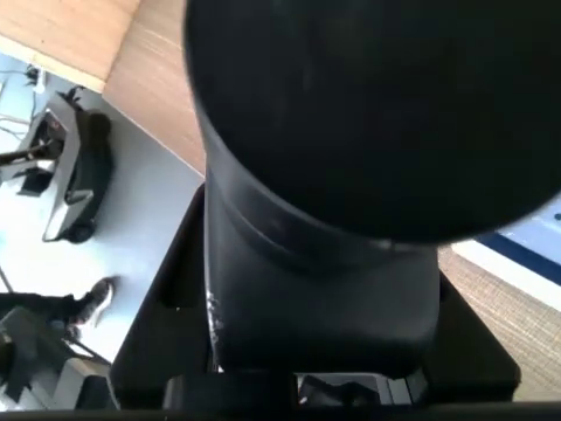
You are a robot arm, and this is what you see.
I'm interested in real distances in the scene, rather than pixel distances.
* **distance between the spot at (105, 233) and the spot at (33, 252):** 0.59 m
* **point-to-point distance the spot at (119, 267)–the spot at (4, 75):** 1.56 m
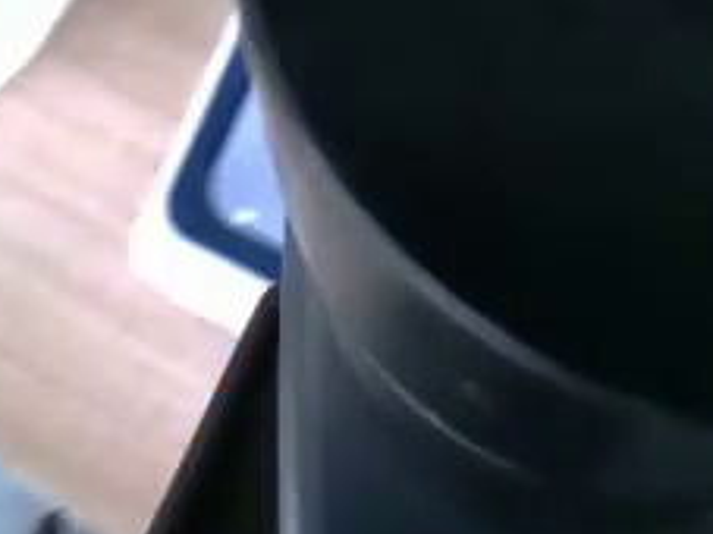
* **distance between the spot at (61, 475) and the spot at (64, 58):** 0.16 m
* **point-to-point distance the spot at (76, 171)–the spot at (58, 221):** 0.02 m
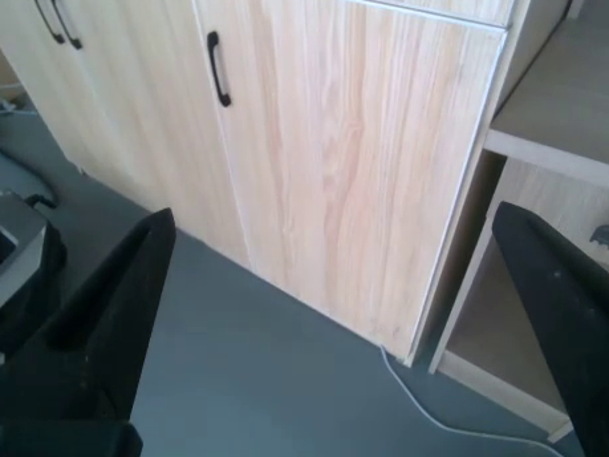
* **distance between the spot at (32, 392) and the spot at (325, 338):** 1.00 m
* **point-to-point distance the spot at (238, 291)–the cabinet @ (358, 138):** 0.64 m
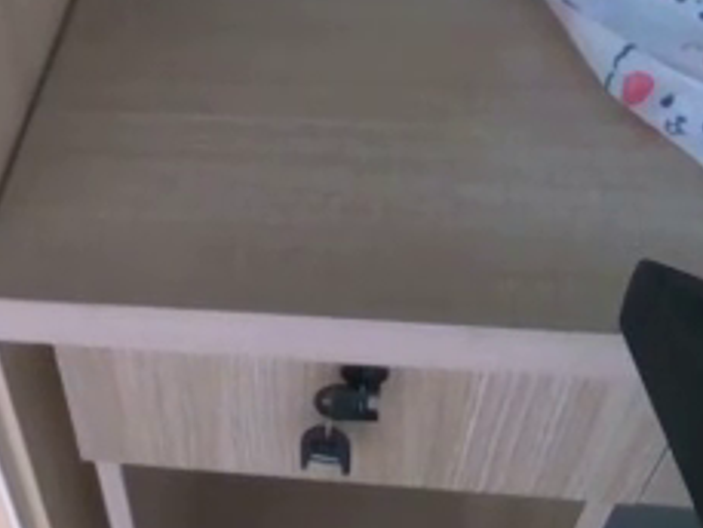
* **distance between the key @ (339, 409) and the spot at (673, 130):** 0.19 m
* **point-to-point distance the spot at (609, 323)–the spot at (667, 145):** 0.12 m
